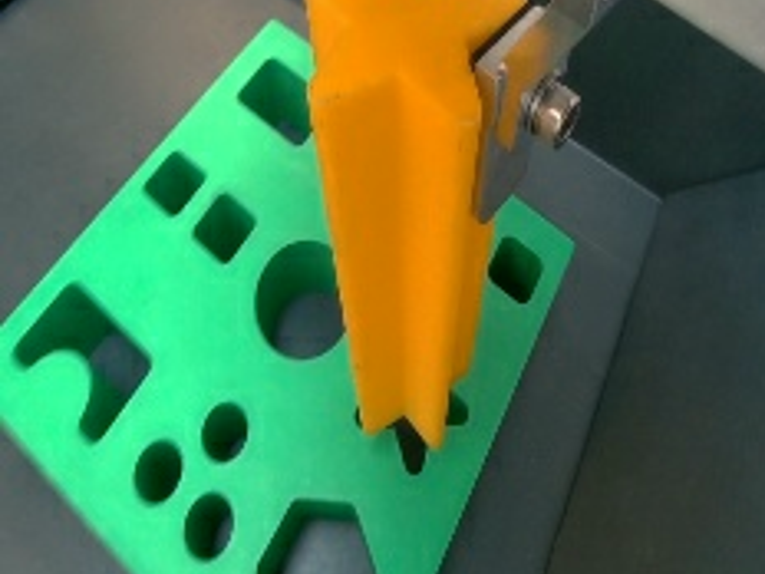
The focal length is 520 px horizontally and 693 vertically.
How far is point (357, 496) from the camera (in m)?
0.240
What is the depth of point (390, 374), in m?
0.185
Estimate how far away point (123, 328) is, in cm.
26.3
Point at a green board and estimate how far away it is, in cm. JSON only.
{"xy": [150, 377], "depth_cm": 25.4}
